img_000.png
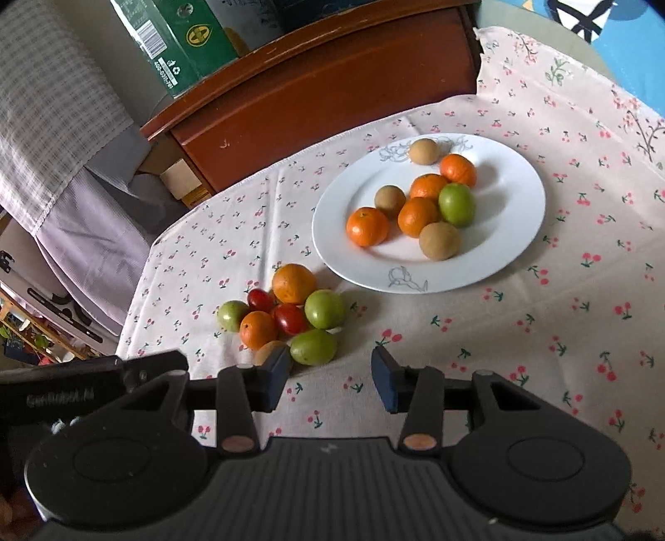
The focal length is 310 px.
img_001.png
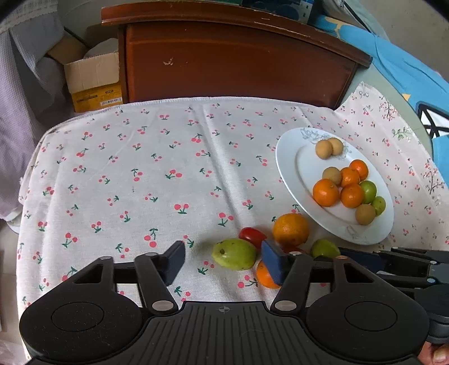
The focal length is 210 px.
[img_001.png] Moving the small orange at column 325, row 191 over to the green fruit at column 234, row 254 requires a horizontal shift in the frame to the left.
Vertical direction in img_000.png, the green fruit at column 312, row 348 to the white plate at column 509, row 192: up.
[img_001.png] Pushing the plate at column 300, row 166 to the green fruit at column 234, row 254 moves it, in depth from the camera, closer
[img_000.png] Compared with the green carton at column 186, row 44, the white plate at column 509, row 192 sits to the right in the photo.
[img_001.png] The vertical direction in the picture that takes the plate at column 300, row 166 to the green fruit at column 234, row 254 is down.
